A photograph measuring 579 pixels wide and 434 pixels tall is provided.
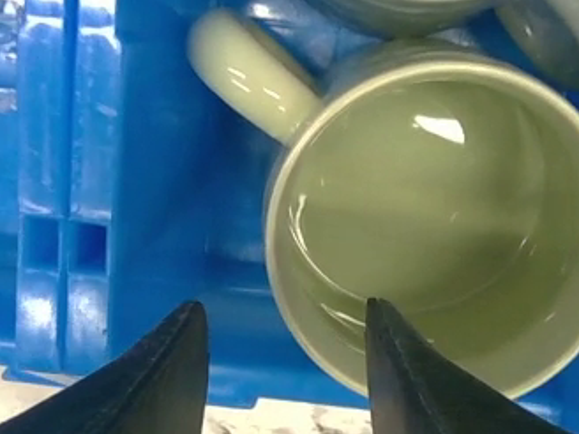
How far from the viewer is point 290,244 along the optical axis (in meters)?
0.187

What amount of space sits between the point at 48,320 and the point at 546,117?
129mm

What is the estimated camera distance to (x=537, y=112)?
171 mm

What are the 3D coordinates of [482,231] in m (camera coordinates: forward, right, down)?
(0.208, 0.059, 0.005)

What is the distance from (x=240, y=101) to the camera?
0.579 ft

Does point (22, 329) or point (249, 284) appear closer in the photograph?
point (22, 329)

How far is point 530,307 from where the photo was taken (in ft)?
0.626

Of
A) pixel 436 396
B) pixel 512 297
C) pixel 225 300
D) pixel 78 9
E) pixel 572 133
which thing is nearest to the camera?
pixel 436 396

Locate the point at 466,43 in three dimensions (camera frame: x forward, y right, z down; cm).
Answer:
(24.0, 6.2, -6.1)

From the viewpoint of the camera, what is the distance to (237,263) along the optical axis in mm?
268

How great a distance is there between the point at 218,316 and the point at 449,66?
0.415 ft

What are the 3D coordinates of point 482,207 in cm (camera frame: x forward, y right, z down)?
(20.6, 5.8, -0.3)

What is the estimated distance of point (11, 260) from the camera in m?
0.272

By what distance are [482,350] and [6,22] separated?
0.153 meters

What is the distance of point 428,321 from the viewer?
21.3 centimetres

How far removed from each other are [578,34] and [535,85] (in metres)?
0.024

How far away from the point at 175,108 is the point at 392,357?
0.106m

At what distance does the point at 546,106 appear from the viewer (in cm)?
16.5

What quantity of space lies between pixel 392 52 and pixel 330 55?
0.182ft

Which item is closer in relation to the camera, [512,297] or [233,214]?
[512,297]

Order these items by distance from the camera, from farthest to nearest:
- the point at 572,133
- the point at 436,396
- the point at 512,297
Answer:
the point at 512,297 > the point at 572,133 > the point at 436,396

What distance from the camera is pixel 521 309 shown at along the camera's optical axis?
0.193 meters
